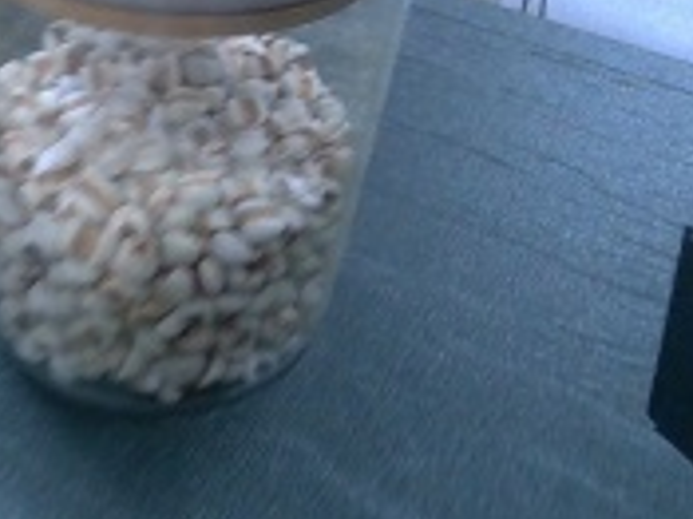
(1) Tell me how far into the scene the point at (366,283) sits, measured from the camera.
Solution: 149 mm
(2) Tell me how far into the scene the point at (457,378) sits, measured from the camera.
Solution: 140 mm
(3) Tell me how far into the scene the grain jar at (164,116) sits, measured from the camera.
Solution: 98 mm
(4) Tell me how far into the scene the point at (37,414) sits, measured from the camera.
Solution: 119 mm
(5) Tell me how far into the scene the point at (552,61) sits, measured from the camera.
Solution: 207 mm
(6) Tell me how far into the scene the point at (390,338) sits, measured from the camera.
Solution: 142 mm
